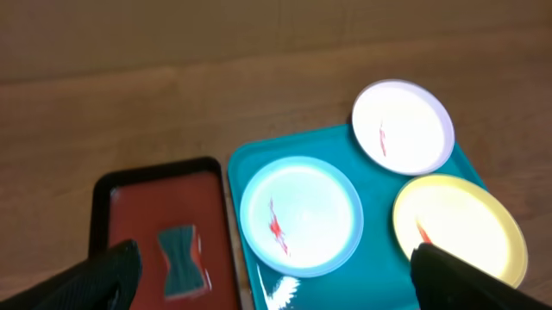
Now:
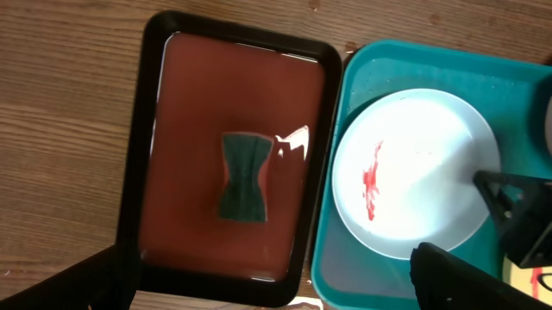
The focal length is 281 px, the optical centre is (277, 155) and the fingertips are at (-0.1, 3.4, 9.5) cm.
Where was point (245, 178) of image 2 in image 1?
[179, 258]
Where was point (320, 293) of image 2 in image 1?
out of view
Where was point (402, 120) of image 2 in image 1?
[278, 182]
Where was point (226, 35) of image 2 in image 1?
[148, 177]
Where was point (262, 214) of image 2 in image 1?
[200, 280]
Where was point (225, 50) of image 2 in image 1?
[150, 186]
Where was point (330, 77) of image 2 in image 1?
[219, 176]
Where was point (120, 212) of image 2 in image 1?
out of view
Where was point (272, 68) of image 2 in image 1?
[182, 186]
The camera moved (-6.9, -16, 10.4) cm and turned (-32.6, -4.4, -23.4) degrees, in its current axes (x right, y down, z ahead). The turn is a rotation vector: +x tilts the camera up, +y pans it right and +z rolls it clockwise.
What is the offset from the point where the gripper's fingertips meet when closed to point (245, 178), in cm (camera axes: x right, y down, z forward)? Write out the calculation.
Same point in image 1: (179, 258)
Lens distortion: small
With the camera's turn undone = (179, 258) rotated by (32.6, 4.4, 23.4) degrees = (204, 55)
Shift in y = 55 - 178 = -123 px
Pixels from centre = 55 - 155 = -100 px
Depth = (focal length × move down - pixels from centre × move ahead) / shift = (281 × (-16) - (-100) × 10.4) / (-123) = (-4496 - (-1040)) / (-123) = -3456 / (-123) = 28.1 cm
Right of the camera = (x - centre x) × depth / focal length = (245 - 277) × 28.1 / 281 = -3.2 cm
Down from the camera = (y - centre y) × depth / focal length = (178 - 155) × 28.1 / 281 = 2.3 cm
Offset = (right, down, depth) - fingertips = (-3.2, 2.3, 28.1) - (-0.1, 3.4, 9.5) = (-3.1, -1.1, 18.6) cm
Between the fingers? no
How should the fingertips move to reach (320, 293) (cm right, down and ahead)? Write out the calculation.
Same point in image 1: out of view, so can't triangulate
Depth by eye ≈ 31.9 cm
Right of the camera = (x - centre x) × depth / focal length = (320 - 277) × 31.9 / 281 = 4.9 cm
Down from the camera = (y - centre y) × depth / focal length = (293 - 155) × 31.9 / 281 = 15.7 cm
Offset = (right, down, depth) - fingertips = (4.9, 15.7, 31.9) - (-0.1, 3.4, 9.5) = (5.0, 12.3, 22.4) cm
Between the fingers? no
